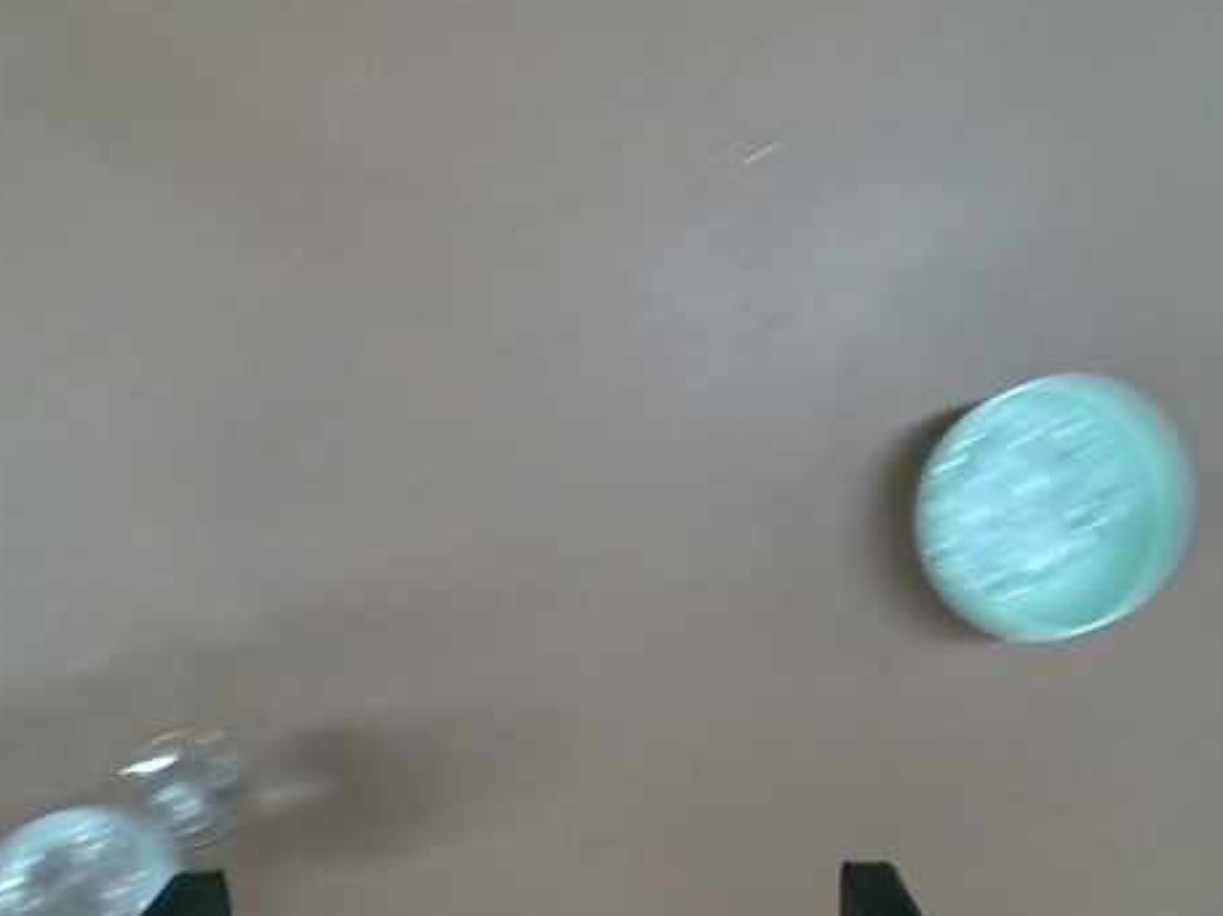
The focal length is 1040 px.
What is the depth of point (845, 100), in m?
0.560
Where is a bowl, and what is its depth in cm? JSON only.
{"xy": [1058, 508], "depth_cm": 55.7}
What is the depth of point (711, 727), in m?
0.580
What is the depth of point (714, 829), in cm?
58.5
